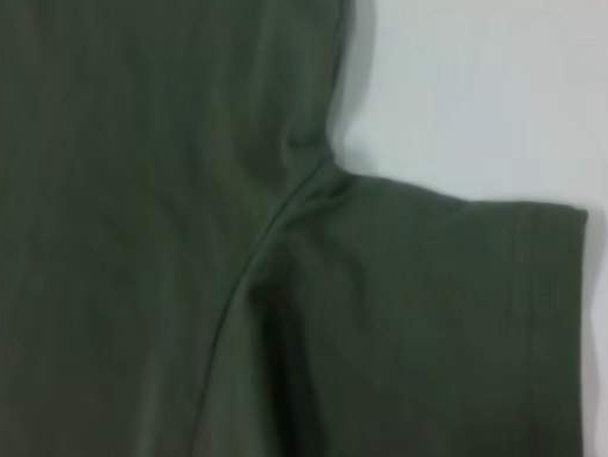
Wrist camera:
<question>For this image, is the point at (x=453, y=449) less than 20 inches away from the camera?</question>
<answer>yes</answer>
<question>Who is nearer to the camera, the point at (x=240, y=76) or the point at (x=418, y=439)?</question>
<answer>the point at (x=418, y=439)</answer>
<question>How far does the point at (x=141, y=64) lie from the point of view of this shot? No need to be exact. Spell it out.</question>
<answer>twelve inches</answer>
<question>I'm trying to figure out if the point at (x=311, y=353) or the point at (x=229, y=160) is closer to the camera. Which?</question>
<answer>the point at (x=311, y=353)</answer>
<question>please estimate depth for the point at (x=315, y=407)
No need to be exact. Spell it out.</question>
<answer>nine inches</answer>
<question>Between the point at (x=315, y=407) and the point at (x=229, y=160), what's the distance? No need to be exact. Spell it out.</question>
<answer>four inches</answer>
